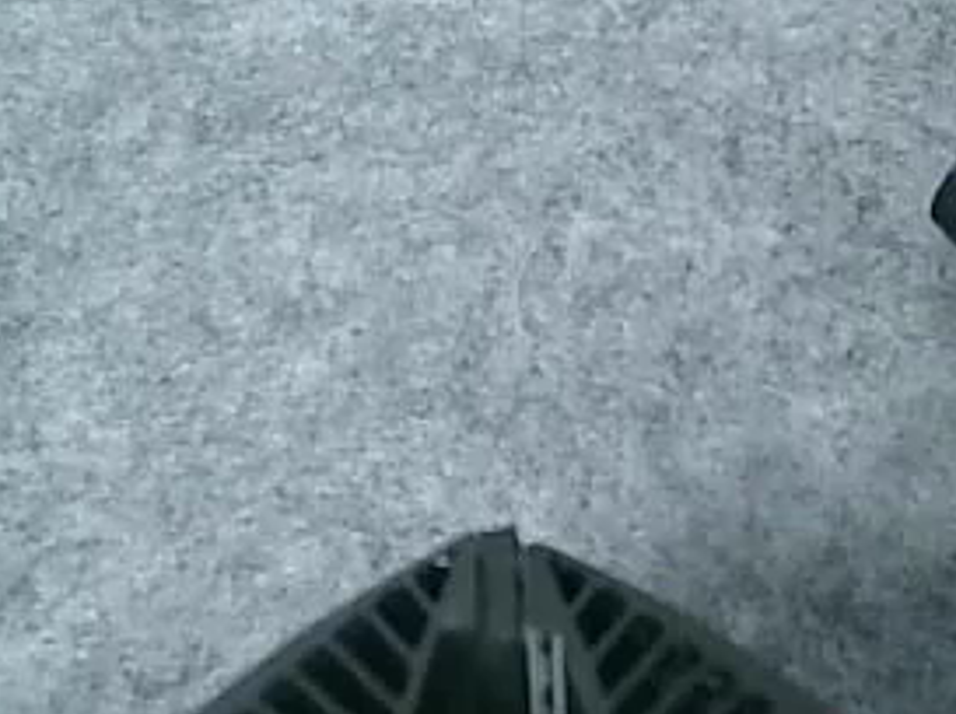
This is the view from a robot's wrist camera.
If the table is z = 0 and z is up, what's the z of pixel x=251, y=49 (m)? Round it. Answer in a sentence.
Its height is 0.00 metres.
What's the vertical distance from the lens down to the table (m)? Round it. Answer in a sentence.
The camera is at 0.18 metres.
